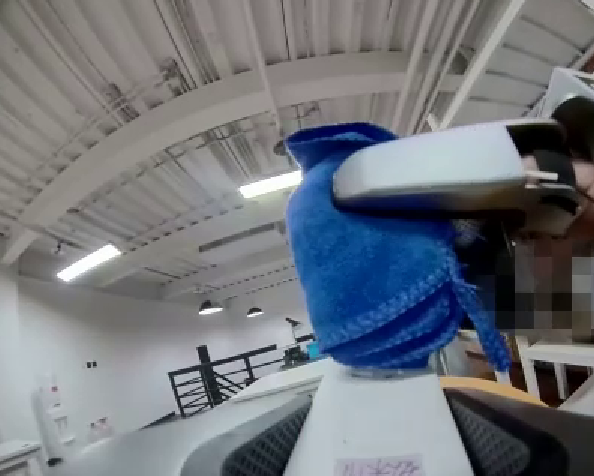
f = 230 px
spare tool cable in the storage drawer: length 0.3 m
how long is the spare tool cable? The spare tool cable is 0.3 m long.
From this vantage point, how far off is the surface at <354, 287> in mm? A rough figure will do. Say it as you would aloud. Eighty-two millimetres.
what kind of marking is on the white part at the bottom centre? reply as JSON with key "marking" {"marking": "a small pale label with dark handwriting"}
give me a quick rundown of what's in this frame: A blue cloth is bunched up close to the camera, with a white and grey device pressed against it from the right. Behind it is a large white room with a ribbed ceiling, curved beams and several lights. There's a black railing in the background and some white furniture at the right edge.
What's the depth to the blue cloth at <371, 266> in mm? A rough figure will do. Say it as you would aloud. Eighty-three millimetres.
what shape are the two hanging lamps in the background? They're dome-shaped.
